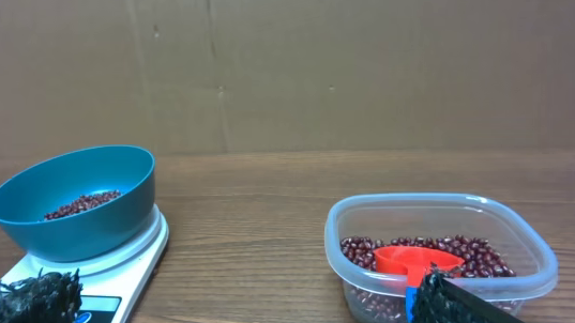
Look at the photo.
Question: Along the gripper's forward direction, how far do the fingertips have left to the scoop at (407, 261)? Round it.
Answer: Approx. 0.15 meters

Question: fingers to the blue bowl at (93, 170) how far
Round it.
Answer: Approx. 0.41 meters

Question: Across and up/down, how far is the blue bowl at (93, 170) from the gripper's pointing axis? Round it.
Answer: 0.20 meters to the left, 0.12 meters down

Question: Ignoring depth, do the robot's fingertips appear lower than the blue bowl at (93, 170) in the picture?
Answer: Yes

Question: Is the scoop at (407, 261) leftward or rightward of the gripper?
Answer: Right

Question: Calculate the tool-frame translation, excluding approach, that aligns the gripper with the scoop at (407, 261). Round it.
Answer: 0.12 meters to the right, 0.11 meters down

